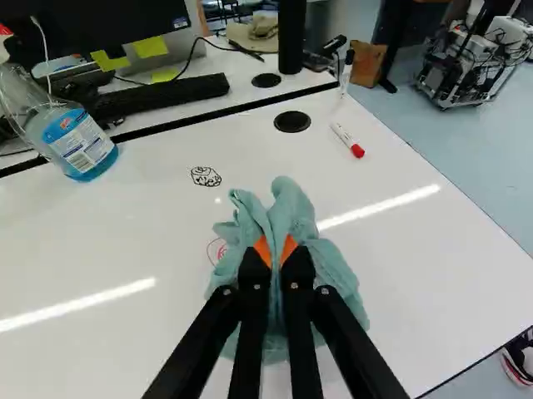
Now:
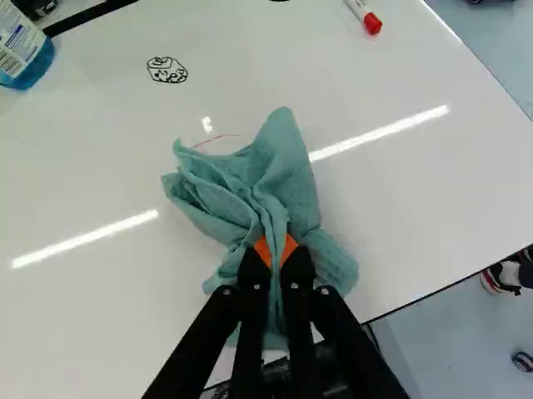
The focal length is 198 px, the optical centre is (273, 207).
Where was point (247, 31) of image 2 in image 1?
[267, 151]
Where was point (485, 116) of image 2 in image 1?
[456, 219]
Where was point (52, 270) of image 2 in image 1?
[77, 348]
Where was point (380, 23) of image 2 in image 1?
[363, 151]
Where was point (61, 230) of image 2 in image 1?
[94, 307]
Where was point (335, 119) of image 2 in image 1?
[335, 219]
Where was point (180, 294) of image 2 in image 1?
hidden
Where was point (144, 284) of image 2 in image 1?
hidden
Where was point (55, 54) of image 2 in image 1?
[117, 157]
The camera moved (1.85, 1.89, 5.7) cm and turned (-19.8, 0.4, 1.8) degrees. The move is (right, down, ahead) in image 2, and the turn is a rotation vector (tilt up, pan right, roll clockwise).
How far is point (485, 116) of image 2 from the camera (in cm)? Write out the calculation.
Match in image 1: (456, 219)
Lens distortion: too large to triangulate
Estimated depth ≈ 24.1 cm
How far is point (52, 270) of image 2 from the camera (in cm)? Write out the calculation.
Match in image 1: (77, 348)
Lens distortion: too large to triangulate
Estimated depth ≈ 22.7 cm
